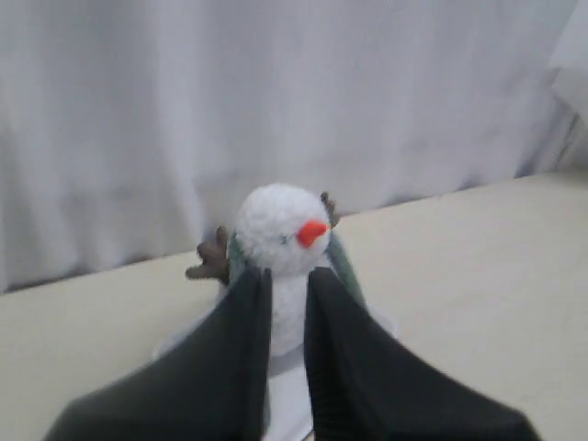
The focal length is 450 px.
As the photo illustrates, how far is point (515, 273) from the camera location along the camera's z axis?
2.410 feet

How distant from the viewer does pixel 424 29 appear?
70.5 cm

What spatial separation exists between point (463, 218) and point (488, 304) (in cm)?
24.5

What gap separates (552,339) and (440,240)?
239 mm

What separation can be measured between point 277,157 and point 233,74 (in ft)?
0.504

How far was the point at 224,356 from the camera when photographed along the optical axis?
0.073m

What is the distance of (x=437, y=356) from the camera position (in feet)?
1.883

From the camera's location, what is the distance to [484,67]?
80.7 cm

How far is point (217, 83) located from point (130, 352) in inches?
14.06

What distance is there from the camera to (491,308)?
65.9cm

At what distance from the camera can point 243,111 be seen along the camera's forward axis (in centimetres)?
64.4

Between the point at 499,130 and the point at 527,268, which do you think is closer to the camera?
the point at 527,268

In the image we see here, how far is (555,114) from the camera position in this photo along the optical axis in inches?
38.57

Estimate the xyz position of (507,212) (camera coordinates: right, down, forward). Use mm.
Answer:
(429, 25, 909)

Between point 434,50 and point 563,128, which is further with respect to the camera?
point 563,128

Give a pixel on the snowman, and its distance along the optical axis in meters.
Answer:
(277, 230), 0.498 meters

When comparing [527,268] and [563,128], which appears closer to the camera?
[527,268]

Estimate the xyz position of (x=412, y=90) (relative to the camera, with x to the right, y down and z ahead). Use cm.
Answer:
(20.3, -18.4, 76.3)
